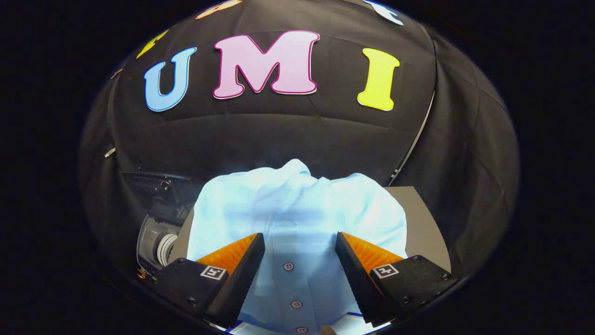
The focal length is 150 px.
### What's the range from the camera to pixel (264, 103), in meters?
Somewhere near 0.420 m.

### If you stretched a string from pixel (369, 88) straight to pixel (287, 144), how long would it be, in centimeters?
~37.1 cm

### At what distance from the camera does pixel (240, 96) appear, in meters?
Looks like 0.396 m.

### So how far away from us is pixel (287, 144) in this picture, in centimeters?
It's roughly 51.1 cm from the lens.

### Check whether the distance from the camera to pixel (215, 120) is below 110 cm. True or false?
true

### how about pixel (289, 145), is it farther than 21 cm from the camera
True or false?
true

